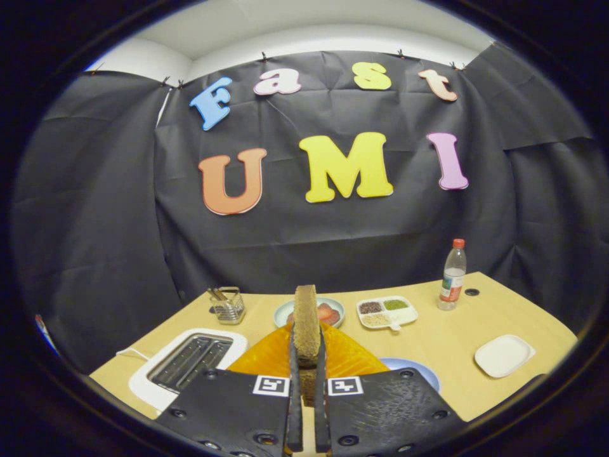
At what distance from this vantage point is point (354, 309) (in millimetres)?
569

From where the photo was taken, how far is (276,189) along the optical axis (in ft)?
2.708

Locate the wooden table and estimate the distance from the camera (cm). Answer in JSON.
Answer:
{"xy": [448, 336], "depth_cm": 31.7}

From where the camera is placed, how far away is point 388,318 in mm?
461

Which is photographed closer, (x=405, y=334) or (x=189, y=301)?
(x=405, y=334)

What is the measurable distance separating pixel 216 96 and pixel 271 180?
0.682 meters

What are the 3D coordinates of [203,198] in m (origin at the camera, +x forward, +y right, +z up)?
(0.835, -0.455, 0.157)

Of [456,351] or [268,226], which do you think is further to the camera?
[268,226]

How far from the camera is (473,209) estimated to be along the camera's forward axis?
71.8 cm

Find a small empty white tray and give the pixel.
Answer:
(504, 355)

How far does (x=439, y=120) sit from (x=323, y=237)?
868 mm

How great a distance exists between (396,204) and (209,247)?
82.8 cm

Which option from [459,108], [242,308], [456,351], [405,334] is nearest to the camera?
[456,351]

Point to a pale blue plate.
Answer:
[429,375]

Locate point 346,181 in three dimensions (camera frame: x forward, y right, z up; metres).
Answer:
(0.799, 0.169, 0.218)

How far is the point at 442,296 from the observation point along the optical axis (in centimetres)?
44.5

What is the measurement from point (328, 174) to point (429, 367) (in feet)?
2.653

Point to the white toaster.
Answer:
(157, 376)

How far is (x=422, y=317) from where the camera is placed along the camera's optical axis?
0.437 m

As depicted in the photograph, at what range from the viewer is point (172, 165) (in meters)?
0.800

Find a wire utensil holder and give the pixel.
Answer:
(228, 305)

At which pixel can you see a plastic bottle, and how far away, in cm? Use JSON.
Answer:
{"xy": [453, 275], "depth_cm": 41.8}

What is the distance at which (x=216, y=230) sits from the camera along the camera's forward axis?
2.749ft
